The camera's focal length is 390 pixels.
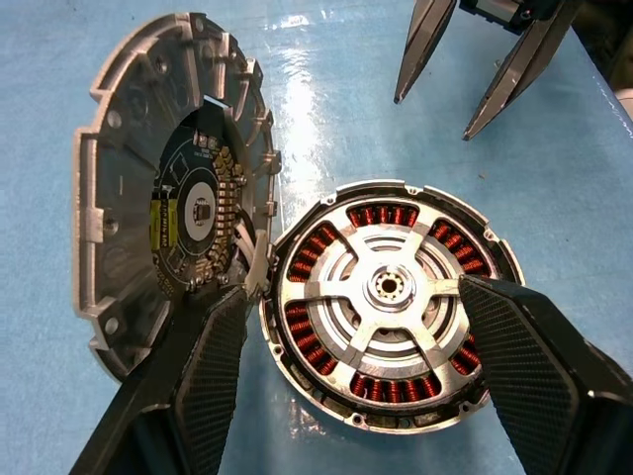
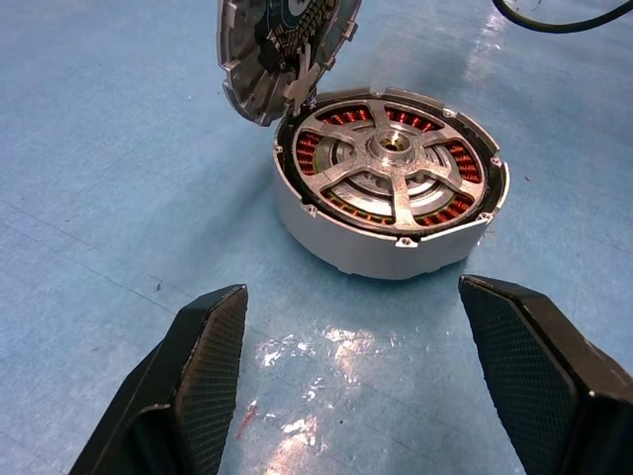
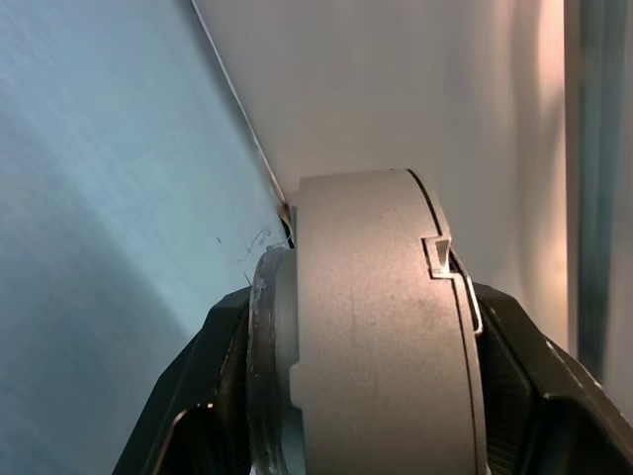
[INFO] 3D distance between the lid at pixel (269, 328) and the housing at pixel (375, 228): 1 in.
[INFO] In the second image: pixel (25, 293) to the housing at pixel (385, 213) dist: 5 in.
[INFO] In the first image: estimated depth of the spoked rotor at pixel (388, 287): 6 in.
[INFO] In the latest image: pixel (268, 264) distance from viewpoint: 3 in.
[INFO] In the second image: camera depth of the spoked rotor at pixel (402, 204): 6 in.
